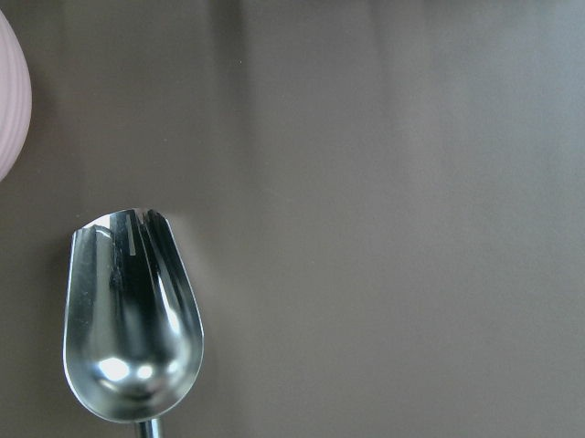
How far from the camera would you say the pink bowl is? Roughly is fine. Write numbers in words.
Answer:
Twenty-five centimetres.
